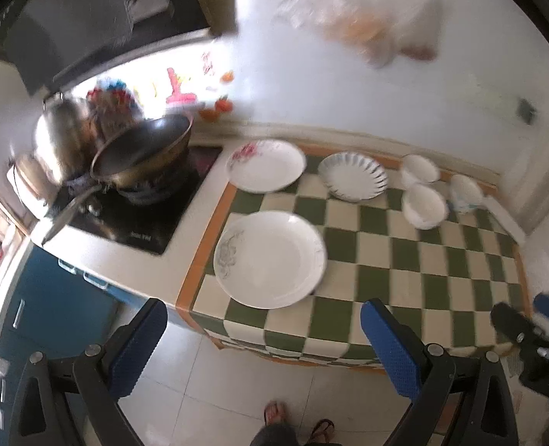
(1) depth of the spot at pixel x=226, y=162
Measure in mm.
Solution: 637 mm
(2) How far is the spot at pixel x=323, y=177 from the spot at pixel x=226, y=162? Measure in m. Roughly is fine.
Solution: 0.27 m
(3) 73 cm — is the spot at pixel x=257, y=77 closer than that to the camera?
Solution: Yes
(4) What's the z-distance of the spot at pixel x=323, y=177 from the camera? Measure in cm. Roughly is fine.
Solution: 60 cm
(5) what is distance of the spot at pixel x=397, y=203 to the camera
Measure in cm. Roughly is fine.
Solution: 55 cm
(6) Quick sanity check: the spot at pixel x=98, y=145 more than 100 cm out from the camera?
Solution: No
